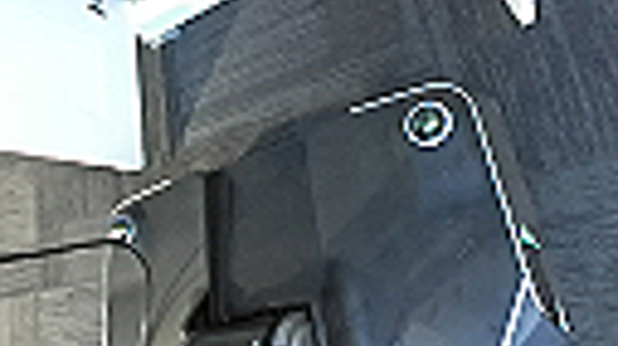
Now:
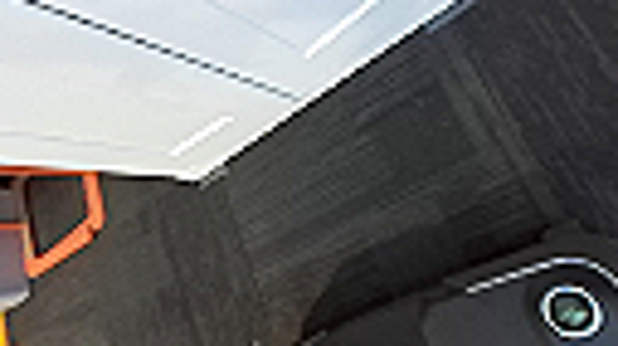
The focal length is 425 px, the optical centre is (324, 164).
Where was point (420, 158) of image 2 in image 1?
[357, 39]
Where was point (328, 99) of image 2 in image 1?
out of view
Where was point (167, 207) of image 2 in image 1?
hidden
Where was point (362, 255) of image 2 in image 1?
[285, 124]
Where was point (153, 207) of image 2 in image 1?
hidden
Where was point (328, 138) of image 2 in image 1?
[278, 13]
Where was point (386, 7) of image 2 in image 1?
out of view
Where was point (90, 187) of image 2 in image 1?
hidden
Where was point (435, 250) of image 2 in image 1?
hidden
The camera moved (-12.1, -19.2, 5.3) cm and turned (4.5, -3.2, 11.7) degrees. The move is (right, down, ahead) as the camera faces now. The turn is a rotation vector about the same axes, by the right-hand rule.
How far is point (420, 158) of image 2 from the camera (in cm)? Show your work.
In image 1: (357, 39)
Lens distortion: small
With the camera's turn undone = (357, 39) rotated by (-4.5, 3.2, -11.7) degrees = (358, 67)
Disparity in y = 67 - 158 = -91 px
Pixels from centre = 67 - 164 = -97 px
Depth = (focal length * move down - pixels from centre * move ahead) / disparity = (425 * (-19.2) - (-97) * 5.3) / (-91) = (-8160 - (-514.1)) / (-91) = -7645.9 / (-91) = 84.0 cm
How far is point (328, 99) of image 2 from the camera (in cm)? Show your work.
In image 1: out of view, so can't triangulate
Depth ~ 97.0 cm
